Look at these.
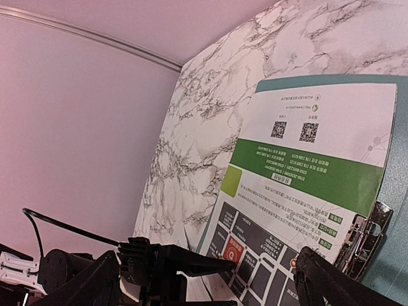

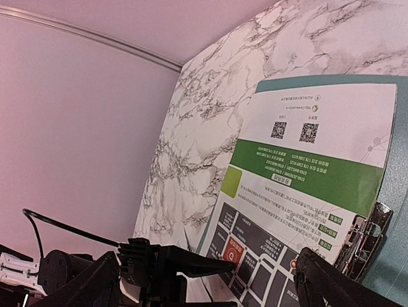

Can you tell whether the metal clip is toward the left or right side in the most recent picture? right
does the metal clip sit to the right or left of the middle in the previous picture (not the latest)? right
